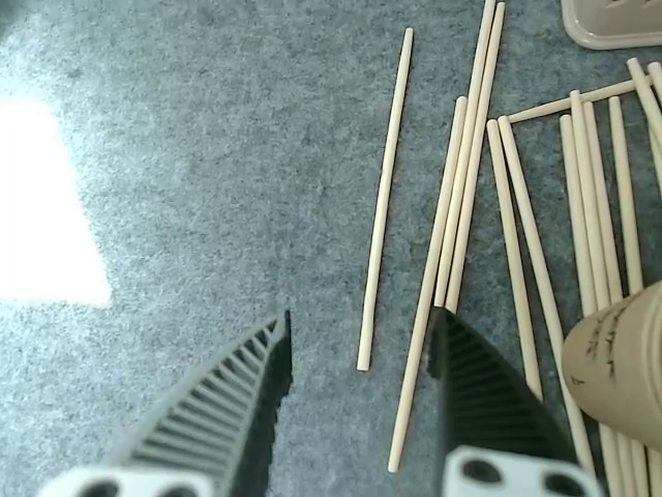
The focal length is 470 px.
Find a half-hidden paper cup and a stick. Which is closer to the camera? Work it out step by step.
Half-hidden paper cup: at (612, 351), depth ≈ 15.7 cm
Stick: at (403, 67), depth ≈ 26.5 cm
Depths: 15.7 < 26.5
Answer: half-hidden paper cup
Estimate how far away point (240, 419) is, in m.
0.089
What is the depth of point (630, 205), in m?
0.225
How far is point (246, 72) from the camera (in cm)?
28.4
